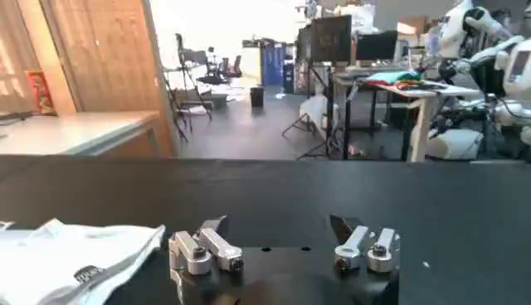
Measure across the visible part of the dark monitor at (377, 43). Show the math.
True span: about 36.7 cm
Edge pixels: (377, 34), (377, 60)
Span in pixels = 60 - 34 = 26 px
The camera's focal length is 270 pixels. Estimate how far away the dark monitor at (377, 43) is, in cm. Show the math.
Distance = focal length * true span / span in pixels = 270 * 36.7 / 26 = 381.1 cm
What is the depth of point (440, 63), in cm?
261.2
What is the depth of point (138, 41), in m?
1.393
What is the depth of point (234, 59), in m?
6.296
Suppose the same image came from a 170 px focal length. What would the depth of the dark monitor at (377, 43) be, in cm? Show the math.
Distance = focal length * true span / span in pixels = 170 * 36.7 / 26 = 240.0 cm
